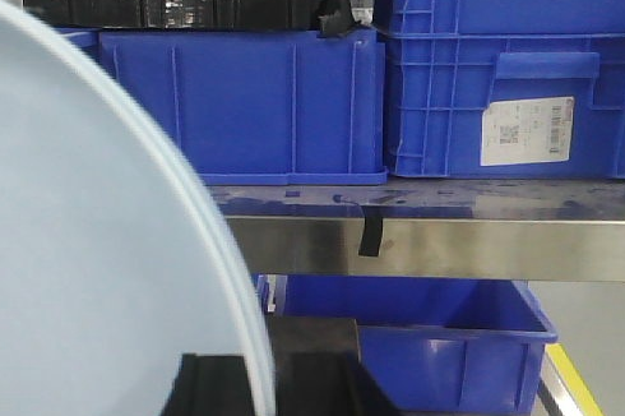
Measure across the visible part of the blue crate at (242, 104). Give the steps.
Physical size ≈ 17.3 cm
Edges: (242, 33), (244, 183)
Apparent size = √((244 - 242)² + (183 - 33)²) = 150 px
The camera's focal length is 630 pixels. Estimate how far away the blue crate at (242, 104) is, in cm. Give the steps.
Distance from the camera = focal length · physical size / apparent size = 630 · 17.3 / 150 = 72.7 cm
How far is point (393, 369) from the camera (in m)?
1.193
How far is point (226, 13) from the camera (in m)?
0.724
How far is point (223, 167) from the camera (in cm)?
77.7
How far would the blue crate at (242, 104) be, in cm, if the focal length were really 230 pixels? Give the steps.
Distance from the camera = focal length · physical size / apparent size = 230 · 17.3 / 150 = 26.5 cm
